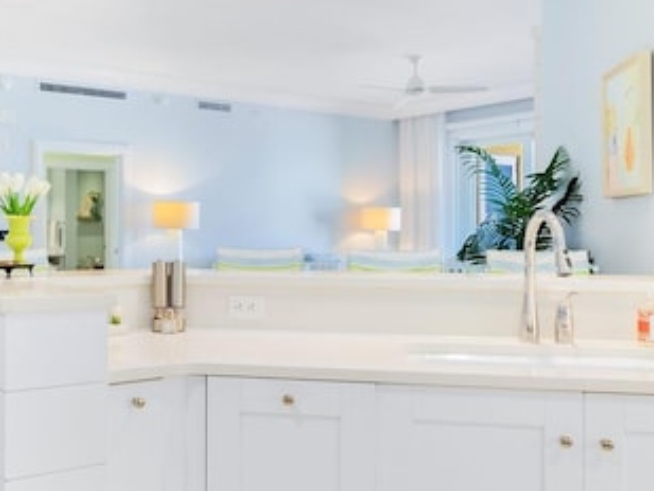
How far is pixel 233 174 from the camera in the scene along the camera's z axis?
8129 millimetres

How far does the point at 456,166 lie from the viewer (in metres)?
9.19

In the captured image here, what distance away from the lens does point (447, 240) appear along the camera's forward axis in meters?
9.17

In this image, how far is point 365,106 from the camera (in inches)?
362

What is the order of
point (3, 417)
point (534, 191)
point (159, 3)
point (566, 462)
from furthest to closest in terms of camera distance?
point (159, 3), point (534, 191), point (566, 462), point (3, 417)

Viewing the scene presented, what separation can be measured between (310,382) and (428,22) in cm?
459

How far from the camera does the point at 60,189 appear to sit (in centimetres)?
707

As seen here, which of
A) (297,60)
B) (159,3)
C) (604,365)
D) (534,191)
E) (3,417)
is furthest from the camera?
(297,60)

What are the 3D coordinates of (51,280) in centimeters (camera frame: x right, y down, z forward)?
(-79, 10, 208)

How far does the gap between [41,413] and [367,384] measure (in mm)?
751

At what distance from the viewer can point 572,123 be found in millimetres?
4263

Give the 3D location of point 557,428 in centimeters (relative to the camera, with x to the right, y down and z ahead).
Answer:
(49, 40, 177)

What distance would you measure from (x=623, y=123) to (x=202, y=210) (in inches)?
201

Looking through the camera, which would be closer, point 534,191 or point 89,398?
point 89,398

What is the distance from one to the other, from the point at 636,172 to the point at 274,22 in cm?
322

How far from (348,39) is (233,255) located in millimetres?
2116

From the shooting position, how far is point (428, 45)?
6553 mm

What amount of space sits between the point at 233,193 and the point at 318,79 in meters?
1.51

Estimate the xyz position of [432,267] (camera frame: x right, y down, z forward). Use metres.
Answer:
(0.61, 0.13, 4.70)

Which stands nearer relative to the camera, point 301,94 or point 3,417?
point 3,417

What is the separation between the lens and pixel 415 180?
30.7 feet

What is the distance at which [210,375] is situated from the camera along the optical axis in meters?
1.83

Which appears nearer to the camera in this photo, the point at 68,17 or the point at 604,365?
the point at 604,365
